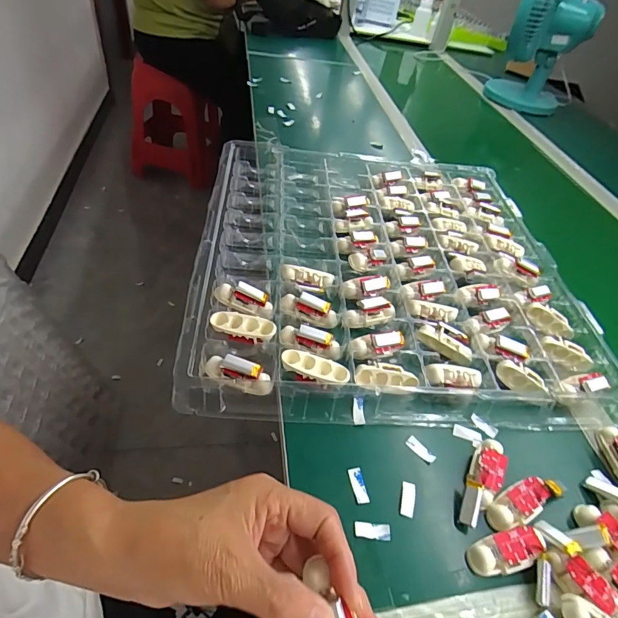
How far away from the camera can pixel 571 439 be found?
1.320 feet

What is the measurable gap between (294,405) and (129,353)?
3.326 ft

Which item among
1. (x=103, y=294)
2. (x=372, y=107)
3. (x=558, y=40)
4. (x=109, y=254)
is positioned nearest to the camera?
(x=558, y=40)

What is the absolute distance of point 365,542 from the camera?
0.306m

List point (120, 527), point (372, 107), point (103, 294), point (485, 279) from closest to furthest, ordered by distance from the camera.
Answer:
point (120, 527)
point (485, 279)
point (372, 107)
point (103, 294)

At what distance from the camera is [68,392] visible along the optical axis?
3.109ft

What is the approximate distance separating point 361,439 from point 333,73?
1130 millimetres

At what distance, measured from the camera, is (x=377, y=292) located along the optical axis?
46.8cm

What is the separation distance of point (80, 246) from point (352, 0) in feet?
4.168

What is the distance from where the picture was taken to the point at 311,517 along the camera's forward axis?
229 mm

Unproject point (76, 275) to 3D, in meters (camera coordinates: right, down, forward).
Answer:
(-0.828, -0.120, 1.438)

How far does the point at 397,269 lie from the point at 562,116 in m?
0.940

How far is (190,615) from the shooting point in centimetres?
40.3

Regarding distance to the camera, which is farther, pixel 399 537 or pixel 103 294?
pixel 103 294

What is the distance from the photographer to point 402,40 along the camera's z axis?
136.7 cm

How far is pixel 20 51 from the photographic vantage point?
4.103ft

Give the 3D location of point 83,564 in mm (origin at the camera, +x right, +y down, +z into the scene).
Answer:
(-119, 134, 212)

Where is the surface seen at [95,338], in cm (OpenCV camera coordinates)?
(-66.3, 9.2, 125.2)

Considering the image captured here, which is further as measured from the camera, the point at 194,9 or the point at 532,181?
the point at 194,9

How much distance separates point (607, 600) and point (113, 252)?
163.1 centimetres

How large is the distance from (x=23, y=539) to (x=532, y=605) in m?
0.340

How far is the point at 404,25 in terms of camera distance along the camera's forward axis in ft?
4.634

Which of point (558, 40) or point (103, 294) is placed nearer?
point (558, 40)
